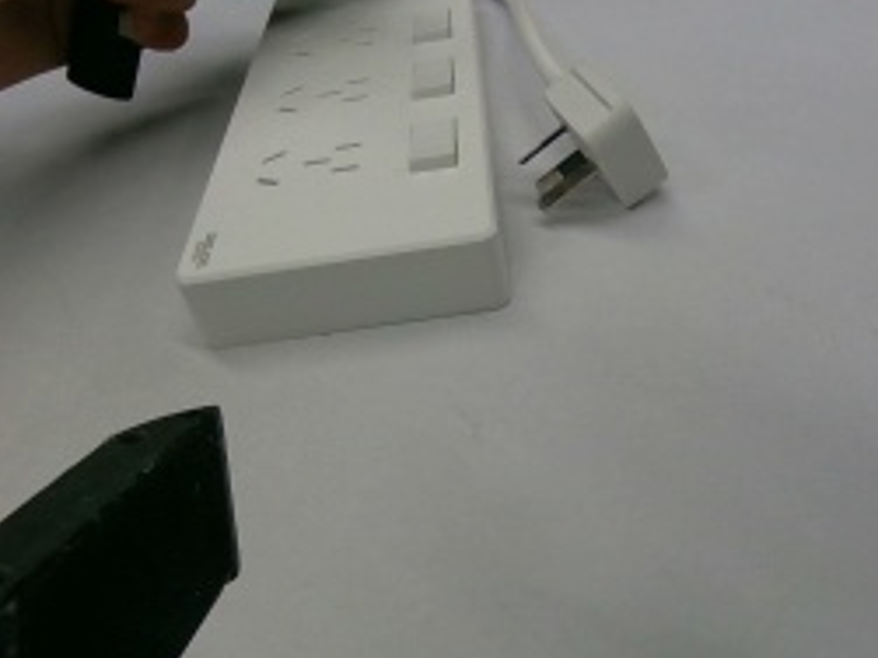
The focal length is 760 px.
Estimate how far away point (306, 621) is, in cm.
15.1
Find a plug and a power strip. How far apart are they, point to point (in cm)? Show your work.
Plug: at (617, 155), depth ≈ 21.3 cm
Power strip: at (344, 239), depth ≈ 19.6 cm
Gap in the image plane ≈ 7.8 cm
Depth gap = 21.3 − 19.6 = 1.7 cm
Distance = √(gap in the image plane² + depth gap²) = √(7.8² + 1.7²) = 8.0 cm
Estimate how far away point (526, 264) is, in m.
0.219
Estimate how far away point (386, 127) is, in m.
0.235
